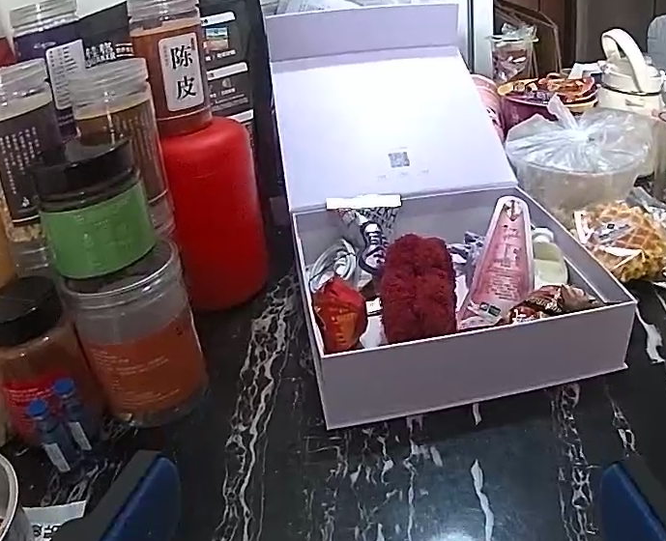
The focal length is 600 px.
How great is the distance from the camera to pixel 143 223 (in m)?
0.36

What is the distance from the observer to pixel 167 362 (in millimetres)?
378

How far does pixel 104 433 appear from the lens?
0.39 metres

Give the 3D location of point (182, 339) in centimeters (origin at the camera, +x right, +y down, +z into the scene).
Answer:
(-10.1, 4.5, 38.5)

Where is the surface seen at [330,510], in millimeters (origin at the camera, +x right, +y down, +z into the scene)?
(-3, 137, 320)

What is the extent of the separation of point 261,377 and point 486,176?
0.29m

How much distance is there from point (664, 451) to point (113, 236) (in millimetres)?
368

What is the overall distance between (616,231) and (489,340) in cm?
21.1

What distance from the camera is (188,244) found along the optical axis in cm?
47.7

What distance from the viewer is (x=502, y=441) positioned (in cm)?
35.3

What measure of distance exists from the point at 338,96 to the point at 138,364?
0.38m

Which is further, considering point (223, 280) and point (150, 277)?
point (223, 280)

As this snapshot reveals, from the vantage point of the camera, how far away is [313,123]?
1.963ft

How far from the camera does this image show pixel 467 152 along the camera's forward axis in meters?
0.58

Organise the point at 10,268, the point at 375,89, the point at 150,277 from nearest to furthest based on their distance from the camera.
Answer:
the point at 150,277 → the point at 10,268 → the point at 375,89

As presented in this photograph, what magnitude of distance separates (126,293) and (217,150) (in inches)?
6.26

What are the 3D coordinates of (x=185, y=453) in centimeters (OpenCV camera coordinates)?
(-9.9, 11.9, 36.9)

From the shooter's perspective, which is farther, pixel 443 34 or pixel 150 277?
pixel 443 34

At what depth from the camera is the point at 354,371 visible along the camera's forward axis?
14.18 inches

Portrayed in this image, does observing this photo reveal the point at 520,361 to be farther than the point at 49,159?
Yes

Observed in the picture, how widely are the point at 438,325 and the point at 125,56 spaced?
0.37m

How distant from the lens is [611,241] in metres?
0.48

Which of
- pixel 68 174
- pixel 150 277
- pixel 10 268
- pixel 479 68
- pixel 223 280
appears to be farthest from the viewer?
pixel 479 68
